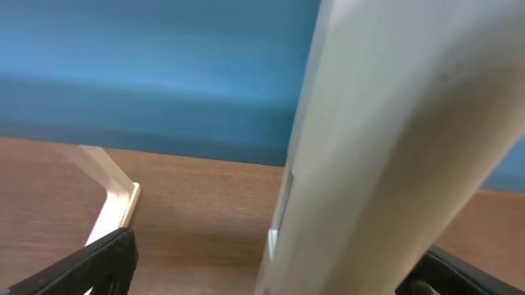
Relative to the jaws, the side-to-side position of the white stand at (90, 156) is 13cm left.
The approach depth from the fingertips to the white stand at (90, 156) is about 10cm.
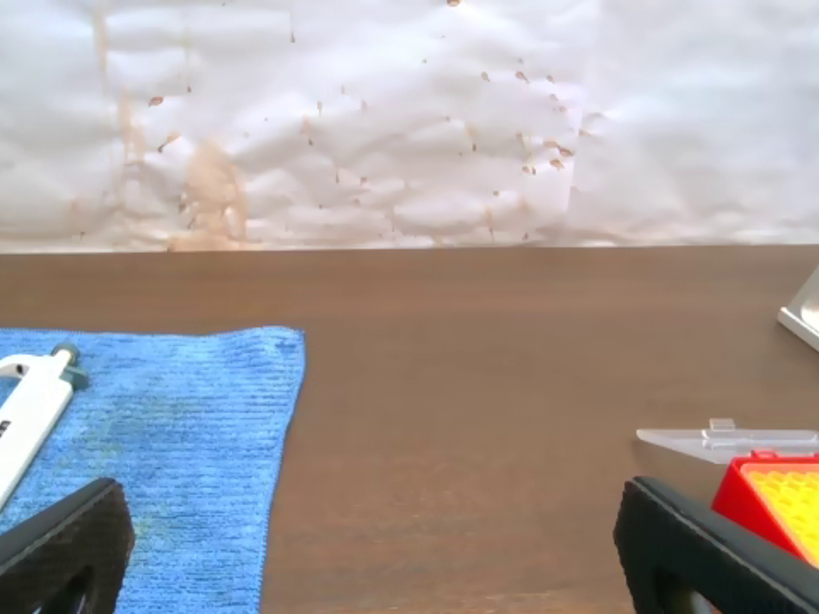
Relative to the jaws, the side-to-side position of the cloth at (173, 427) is 14cm left.
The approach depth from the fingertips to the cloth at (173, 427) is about 21cm.
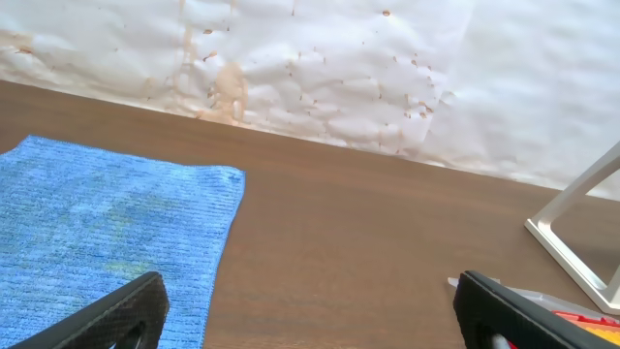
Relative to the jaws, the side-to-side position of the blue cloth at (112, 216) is 22cm left.
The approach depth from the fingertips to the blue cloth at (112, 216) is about 19cm.
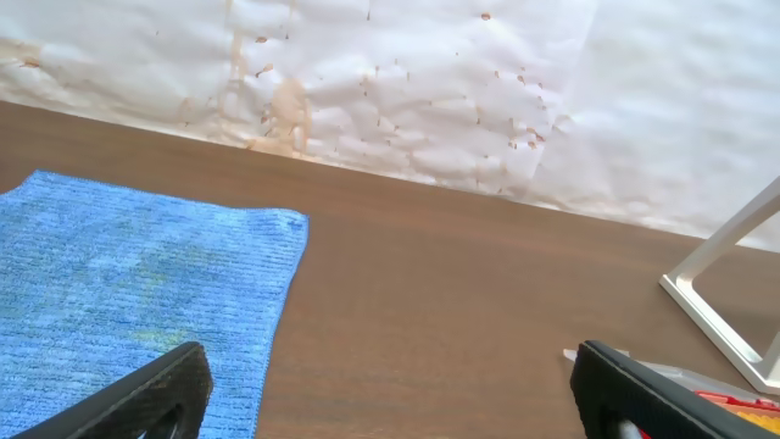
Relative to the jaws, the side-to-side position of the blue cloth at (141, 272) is 22cm left.
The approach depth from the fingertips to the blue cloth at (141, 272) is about 19cm.
